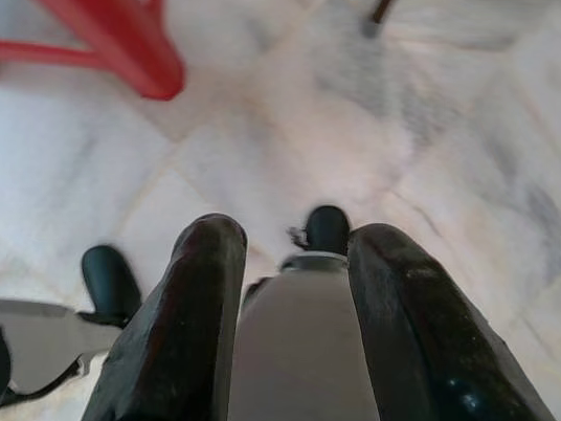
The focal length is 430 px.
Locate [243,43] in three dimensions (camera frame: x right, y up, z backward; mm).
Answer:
(-59, 254, -638)

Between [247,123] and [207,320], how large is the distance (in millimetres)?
602

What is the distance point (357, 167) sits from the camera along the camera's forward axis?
64.7 cm

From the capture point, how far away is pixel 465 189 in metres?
0.650

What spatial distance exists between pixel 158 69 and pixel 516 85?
1.739 feet

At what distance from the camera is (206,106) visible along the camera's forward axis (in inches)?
25.15

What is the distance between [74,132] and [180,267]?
64.9cm

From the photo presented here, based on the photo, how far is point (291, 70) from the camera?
25.26 inches

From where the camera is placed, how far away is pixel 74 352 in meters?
0.409

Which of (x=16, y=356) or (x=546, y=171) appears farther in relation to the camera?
(x=546, y=171)

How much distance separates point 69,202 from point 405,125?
0.526 meters

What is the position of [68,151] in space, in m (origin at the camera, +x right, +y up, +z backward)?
(-0.325, 0.090, -0.632)

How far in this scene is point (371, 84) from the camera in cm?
64.4

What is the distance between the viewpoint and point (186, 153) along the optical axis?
25.17 inches

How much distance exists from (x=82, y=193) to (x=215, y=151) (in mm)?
212

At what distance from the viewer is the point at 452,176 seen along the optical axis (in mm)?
649

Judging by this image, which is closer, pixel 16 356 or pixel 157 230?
pixel 16 356

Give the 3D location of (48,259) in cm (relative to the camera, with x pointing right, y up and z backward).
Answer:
(-35.8, -7.4, -63.6)

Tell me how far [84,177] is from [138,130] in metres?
0.110

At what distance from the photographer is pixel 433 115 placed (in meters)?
0.647

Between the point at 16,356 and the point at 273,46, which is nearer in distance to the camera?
the point at 16,356
